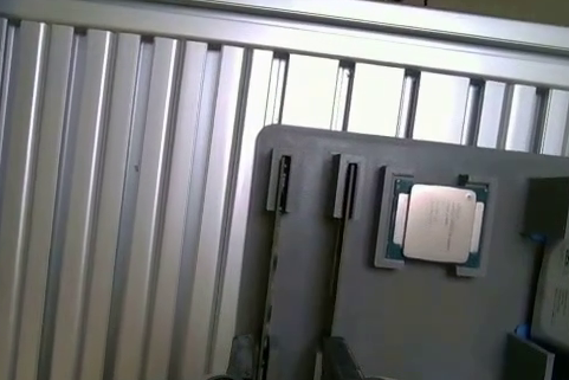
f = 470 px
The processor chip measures 0.040 m across.
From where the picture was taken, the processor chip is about 0.260 m away.
